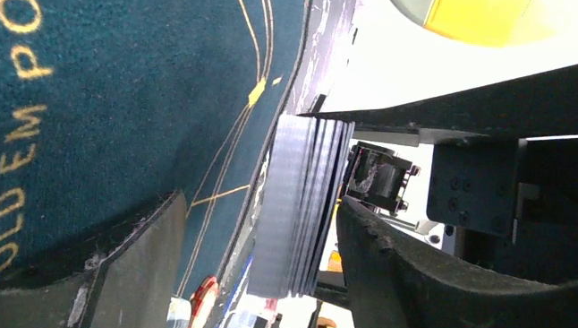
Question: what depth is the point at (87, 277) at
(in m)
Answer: 0.071 m.

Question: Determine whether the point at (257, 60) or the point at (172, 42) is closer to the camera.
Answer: The point at (172, 42).

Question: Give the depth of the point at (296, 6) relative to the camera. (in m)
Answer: 0.228 m.

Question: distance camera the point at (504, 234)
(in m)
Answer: 0.158 m.

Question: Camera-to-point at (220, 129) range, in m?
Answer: 0.183 m.

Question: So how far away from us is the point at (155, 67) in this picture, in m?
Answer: 0.108 m.

